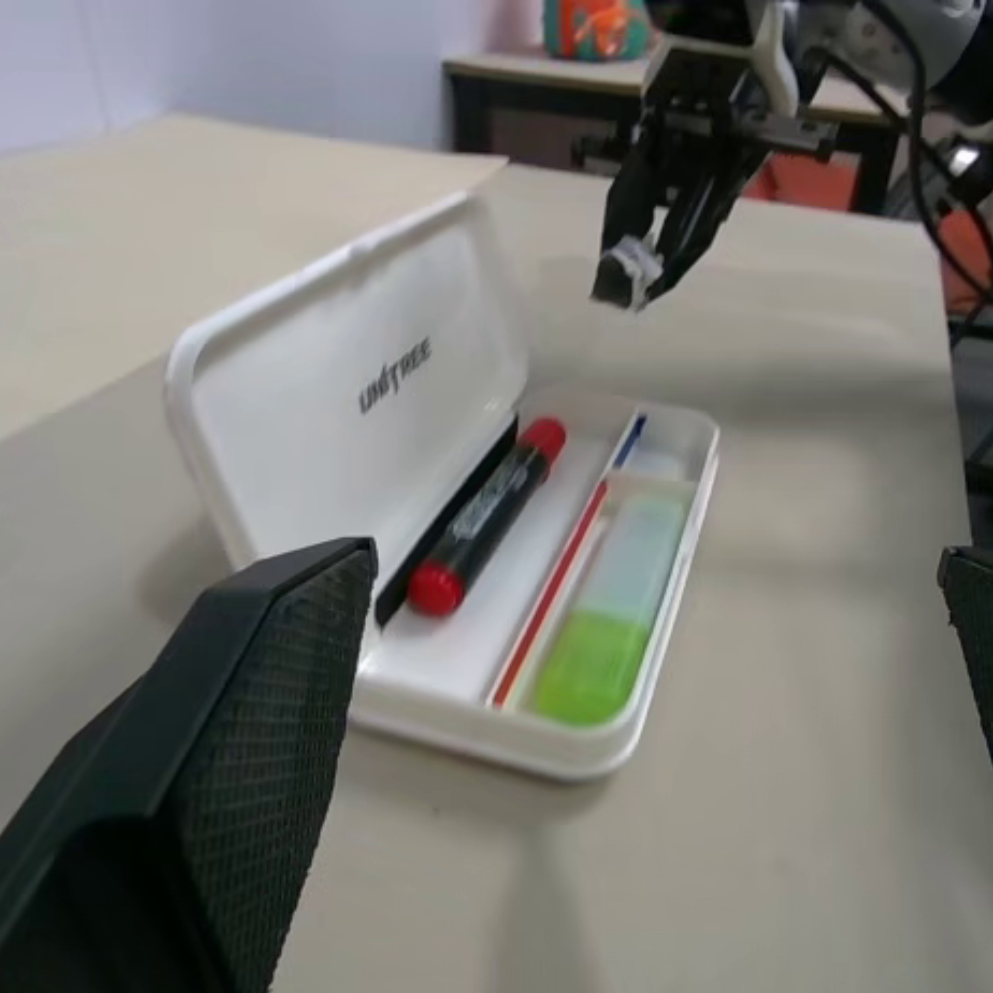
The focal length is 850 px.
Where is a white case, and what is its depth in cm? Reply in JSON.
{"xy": [334, 403], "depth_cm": 22.9}
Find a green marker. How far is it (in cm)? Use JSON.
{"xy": [587, 678], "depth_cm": 24.1}
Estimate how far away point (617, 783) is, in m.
0.225
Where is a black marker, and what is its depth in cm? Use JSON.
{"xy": [439, 585], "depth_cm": 25.4}
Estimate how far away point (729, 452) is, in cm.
38.6
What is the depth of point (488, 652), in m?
0.256
